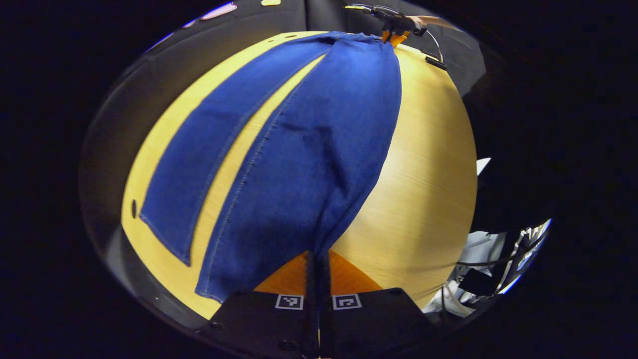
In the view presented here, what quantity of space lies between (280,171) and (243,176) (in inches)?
2.06

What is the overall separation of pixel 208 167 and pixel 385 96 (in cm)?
30.9

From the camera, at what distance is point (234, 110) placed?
22.1 cm

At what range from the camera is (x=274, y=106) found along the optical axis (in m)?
0.221

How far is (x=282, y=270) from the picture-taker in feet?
0.308

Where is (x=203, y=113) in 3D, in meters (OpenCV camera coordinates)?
(-0.226, -0.153, 0.224)

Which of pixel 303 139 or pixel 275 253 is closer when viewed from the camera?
pixel 275 253

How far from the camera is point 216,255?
0.527ft

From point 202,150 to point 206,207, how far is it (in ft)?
0.347

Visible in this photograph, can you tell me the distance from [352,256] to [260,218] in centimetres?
11.6

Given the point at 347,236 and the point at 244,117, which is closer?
the point at 347,236

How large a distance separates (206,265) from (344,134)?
280 millimetres

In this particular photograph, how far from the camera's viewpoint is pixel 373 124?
196 mm

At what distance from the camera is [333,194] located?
174 millimetres

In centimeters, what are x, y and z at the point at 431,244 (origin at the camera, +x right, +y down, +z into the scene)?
(13.7, 8.5, 14.3)

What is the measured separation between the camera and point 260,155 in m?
0.198

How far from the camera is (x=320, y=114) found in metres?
0.201

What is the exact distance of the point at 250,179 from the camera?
0.189 meters

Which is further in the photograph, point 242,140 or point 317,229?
point 242,140

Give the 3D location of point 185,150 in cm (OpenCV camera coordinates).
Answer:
(-23.4, -6.4, 20.1)

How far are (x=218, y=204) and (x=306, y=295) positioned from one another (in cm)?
17.9
